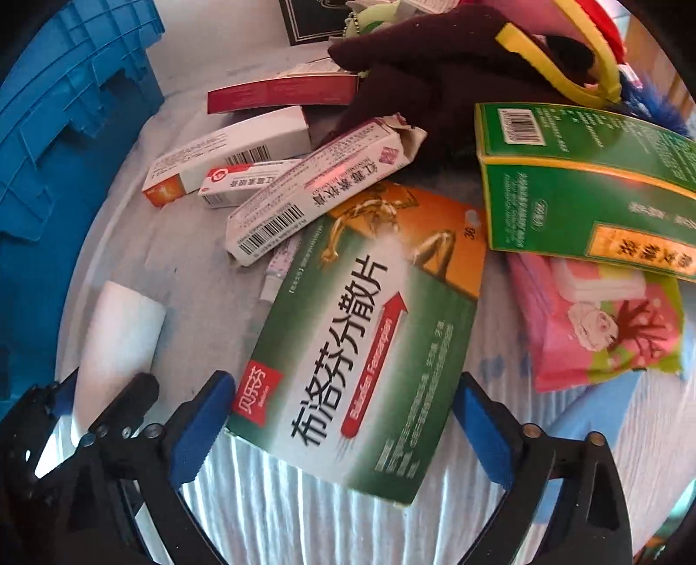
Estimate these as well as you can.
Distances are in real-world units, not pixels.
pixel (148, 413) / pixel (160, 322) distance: 58 mm
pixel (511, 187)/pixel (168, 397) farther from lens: pixel (168, 397)
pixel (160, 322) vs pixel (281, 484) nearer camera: pixel (281, 484)
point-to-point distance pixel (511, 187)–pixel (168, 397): 196 mm
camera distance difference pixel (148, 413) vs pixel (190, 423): 49 mm
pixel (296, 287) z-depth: 116 mm
